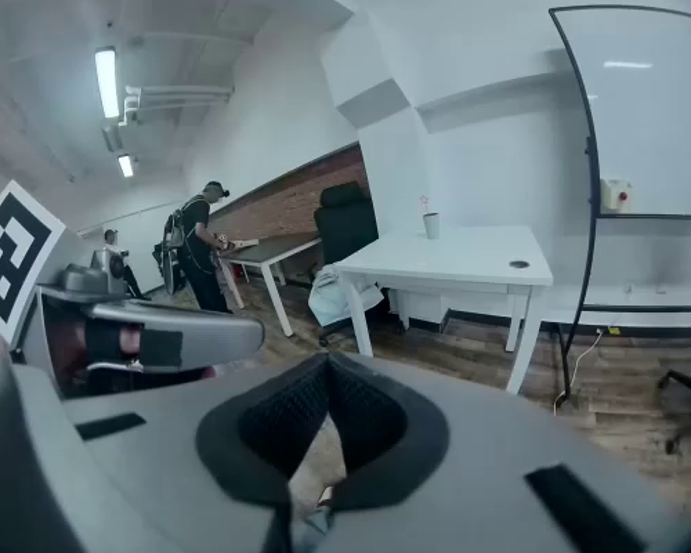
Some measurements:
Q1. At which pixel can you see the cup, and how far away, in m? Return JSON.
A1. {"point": [431, 227], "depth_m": 0.95}

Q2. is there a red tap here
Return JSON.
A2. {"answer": false}

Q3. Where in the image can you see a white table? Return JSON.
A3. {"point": [462, 250]}

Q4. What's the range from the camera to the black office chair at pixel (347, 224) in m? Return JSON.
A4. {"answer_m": 1.54}

